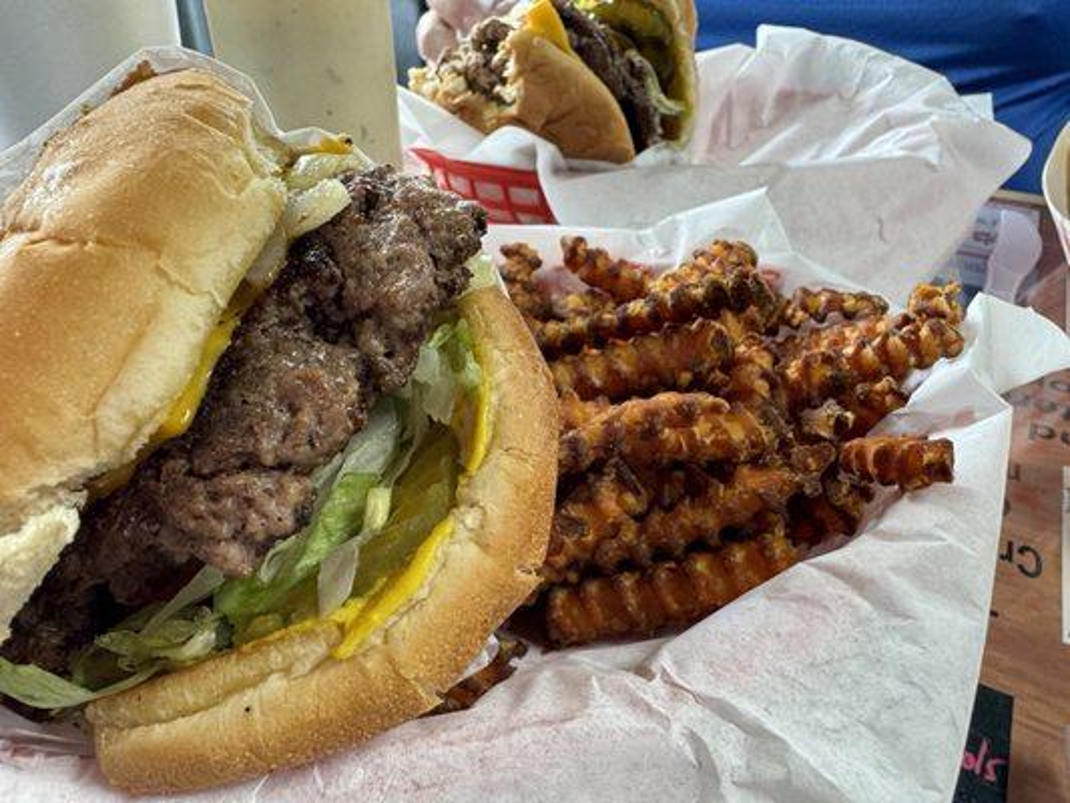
<question>Looking at the picture, what's the actual width of the crinkle cut fry located at column 663, row 593, in mm? Reply in plain English.</question>
<answer>About 14 millimetres.</answer>
<question>Could a parallel gripper set to 160 millimetres close around the pile of fries located at column 711, row 426? Return a boolean.</question>
<answer>True</answer>
<question>Next: overall length of the toasted bun located at column 400, row 655. I need it in mm. Reply in plain English.</question>
<answer>Around 109 millimetres, longest side.</answer>
